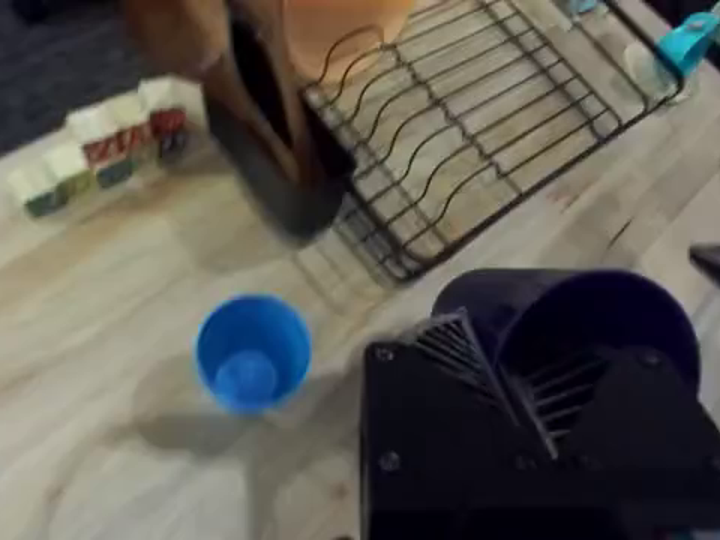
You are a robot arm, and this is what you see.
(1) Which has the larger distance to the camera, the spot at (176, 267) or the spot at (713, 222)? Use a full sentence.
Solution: Measured from the camera, the farther of the spot at (176, 267) and the spot at (713, 222) is the spot at (713, 222).
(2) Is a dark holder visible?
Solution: Yes
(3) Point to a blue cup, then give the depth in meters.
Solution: (254, 356), 0.46 m
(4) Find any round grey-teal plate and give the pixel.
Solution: The camera can't see the round grey-teal plate from here.
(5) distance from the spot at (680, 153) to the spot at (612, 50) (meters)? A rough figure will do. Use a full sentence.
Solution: The straight-line distance between the spot at (680, 153) and the spot at (612, 50) is 0.16 m.
